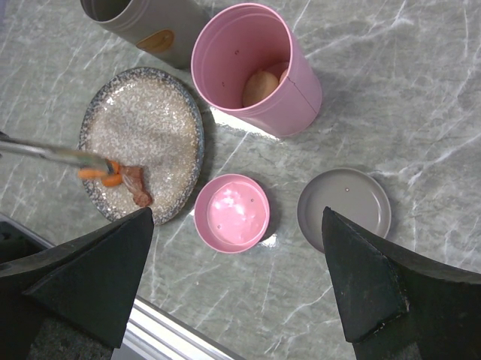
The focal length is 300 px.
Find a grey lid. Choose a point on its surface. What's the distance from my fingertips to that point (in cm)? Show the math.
Where the fingertips would meet: at (235, 215), depth ≈ 14.9 cm
Grey lid: at (349, 191), depth ≈ 37.9 cm
Ahead = object depth - fingertip depth = 37.9 - 14.9 = 23.0 cm
Right of the fingertips ≈ 13.9 cm
Down from the fingertips ≈ -0.1 cm
Straight-line distance = sqrt(ahead^2 + right^2 + down^2) = sqrt(23.0^2 + 13.9^2 + (-0.1)^2) = 26.9 cm
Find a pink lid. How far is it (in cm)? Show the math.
Location: (231, 217)
Edge pixels: (232, 174), (232, 253)
Apparent size = 253 - 174 = 79 px
Actual size ≈ 11.2 cm
Distance from the camera = focal length * actual size / apparent size = 300 * 11.2 / 79 = 42.5 cm
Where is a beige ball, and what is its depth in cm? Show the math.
Location: (263, 82)
Edge pixels: (243, 103), (271, 74)
Apparent size = sqrt((271 - 243)^2 + (103 - 74)^2) = 40 px
Actual size ≈ 5.3 cm
Distance from the camera = focal length * actual size / apparent size = 300 * 5.3 / 40 = 39.8 cm
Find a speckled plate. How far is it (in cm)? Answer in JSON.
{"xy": [143, 120], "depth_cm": 51.0}
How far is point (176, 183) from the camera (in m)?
0.479
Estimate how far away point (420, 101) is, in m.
0.355
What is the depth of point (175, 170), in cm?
48.2
